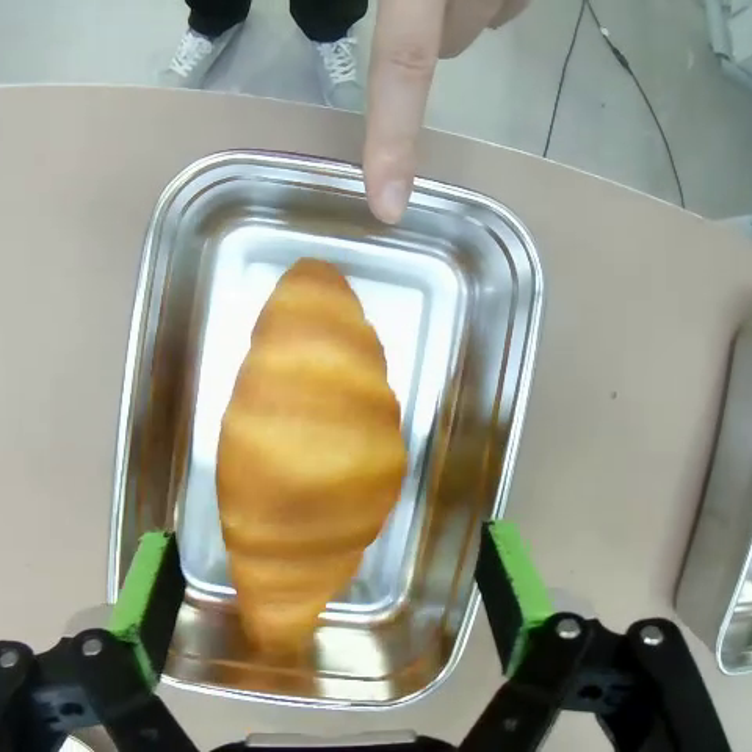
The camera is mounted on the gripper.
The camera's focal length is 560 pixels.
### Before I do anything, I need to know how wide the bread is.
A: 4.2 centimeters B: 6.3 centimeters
B

